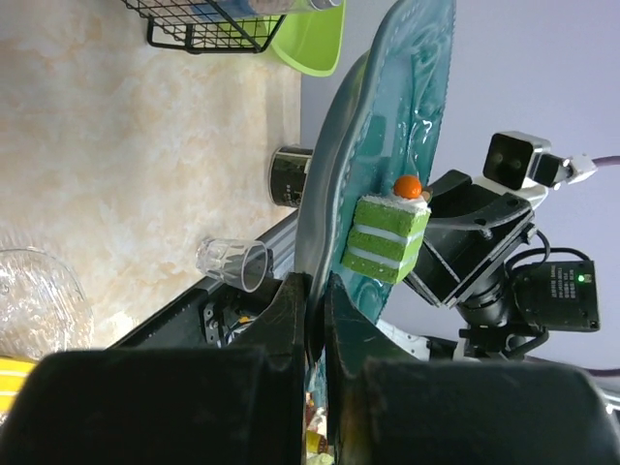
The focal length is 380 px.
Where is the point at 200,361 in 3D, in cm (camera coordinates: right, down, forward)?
(-1.0, 1.2, 3.4)

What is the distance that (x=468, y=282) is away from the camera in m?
0.28

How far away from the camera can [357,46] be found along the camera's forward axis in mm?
694

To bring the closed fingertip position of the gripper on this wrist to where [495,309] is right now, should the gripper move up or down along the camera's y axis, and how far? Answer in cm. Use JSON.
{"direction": "down", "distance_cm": 4.9}

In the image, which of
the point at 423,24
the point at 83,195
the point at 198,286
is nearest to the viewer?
the point at 423,24

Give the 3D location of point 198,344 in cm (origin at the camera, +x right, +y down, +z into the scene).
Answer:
(-15.3, 14.6, 49.4)

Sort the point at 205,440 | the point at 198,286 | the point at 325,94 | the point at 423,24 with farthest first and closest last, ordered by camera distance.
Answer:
the point at 325,94 > the point at 198,286 > the point at 423,24 > the point at 205,440

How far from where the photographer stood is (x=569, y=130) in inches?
23.49

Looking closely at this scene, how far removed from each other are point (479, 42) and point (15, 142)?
0.65m

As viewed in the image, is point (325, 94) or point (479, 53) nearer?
point (479, 53)

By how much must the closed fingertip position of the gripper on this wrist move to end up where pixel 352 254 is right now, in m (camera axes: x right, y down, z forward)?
(0.017, -0.009, 0.033)

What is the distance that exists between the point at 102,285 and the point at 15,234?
9.3 cm

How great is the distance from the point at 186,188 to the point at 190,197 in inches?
0.54

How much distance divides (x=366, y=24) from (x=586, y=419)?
2.490 ft

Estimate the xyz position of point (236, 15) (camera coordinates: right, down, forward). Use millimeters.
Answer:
(-58, -161, 277)

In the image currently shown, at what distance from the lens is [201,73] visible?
16.64 inches

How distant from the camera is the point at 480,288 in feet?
1.02

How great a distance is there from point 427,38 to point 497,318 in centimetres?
26.7

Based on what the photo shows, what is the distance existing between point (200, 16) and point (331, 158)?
0.24 metres

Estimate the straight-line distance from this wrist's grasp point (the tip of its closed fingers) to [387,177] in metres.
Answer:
0.08

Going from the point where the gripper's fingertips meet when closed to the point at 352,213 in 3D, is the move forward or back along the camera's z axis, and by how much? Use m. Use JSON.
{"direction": "forward", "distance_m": 0.029}

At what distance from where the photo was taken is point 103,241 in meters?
0.34

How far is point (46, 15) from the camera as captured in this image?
260mm

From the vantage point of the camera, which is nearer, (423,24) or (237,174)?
(423,24)

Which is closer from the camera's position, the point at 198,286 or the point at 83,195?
the point at 83,195

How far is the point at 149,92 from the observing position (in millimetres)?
357

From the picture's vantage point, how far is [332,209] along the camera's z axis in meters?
0.12
